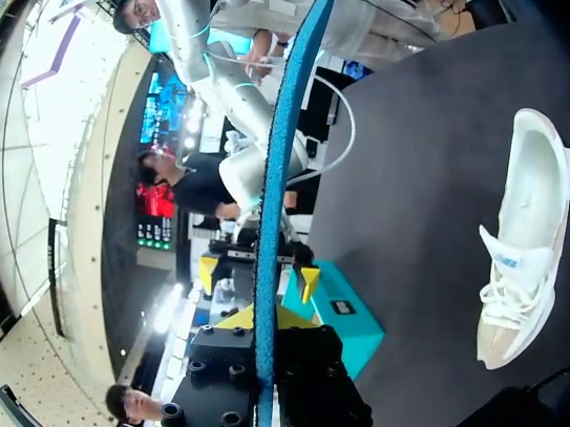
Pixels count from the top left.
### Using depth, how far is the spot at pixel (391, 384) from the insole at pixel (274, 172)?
50 cm.

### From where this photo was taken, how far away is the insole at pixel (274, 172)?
7 cm.

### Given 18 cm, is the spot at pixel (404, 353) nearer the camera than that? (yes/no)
No.

